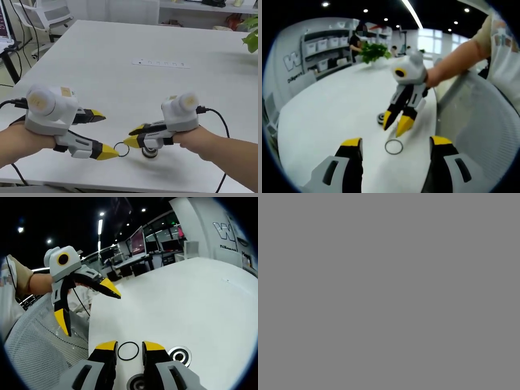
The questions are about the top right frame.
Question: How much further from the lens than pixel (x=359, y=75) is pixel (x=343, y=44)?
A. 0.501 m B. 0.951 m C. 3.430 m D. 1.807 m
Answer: B. 0.951 m

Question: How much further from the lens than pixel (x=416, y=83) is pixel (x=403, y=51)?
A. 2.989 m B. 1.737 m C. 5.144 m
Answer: B. 1.737 m

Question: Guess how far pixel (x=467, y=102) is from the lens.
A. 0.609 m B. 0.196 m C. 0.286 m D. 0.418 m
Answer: B. 0.196 m

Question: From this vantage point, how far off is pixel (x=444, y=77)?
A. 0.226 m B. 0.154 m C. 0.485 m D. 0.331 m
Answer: A. 0.226 m

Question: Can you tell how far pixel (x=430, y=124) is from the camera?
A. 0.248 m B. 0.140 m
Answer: A. 0.248 m

